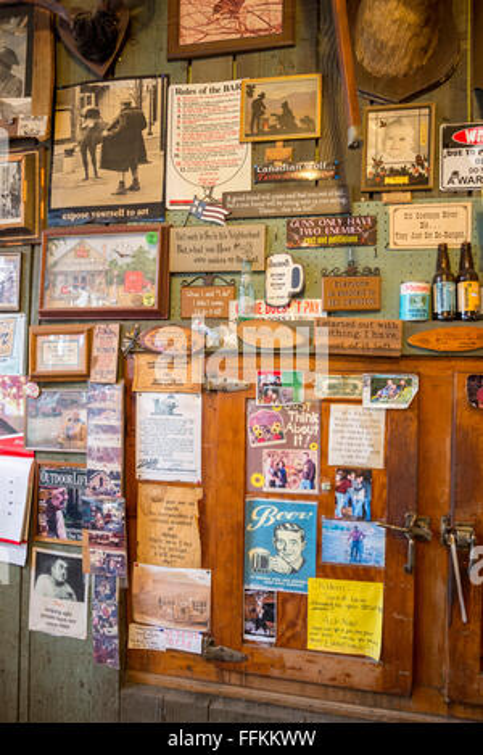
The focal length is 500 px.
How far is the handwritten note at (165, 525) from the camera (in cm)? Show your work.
Endpoints: (169, 484), (169, 567)
Actual size ≈ 34.8 cm
Apparent size = 567 − 484 = 83 px
Depth = focal length × actual size ÷ apparent size = 500 × 34.8 ÷ 83 = 209.6 cm
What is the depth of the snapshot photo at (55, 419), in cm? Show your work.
Endpoints: (56, 387), (56, 452)
Actual size ≈ 28.5 cm
Apparent size = 452 − 387 = 65 px
Depth = focal length × actual size ÷ apparent size = 500 × 28.5 ÷ 65 = 219.2 cm
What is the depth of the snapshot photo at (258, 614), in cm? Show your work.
Endpoints: (260, 591), (259, 642)
Actual size ≈ 21.0 cm
Apparent size = √((260 − 259)² + (642 − 591)²) = 51 px
Depth = focal length × actual size ÷ apparent size = 500 × 21.0 ÷ 51 = 205.9 cm
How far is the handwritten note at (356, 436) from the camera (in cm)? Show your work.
Endpoints: (356, 404), (356, 467)
Actual size ≈ 24.8 cm
Apparent size = 467 − 404 = 63 px
Depth = focal length × actual size ÷ apparent size = 500 × 24.8 ÷ 63 = 196.8 cm
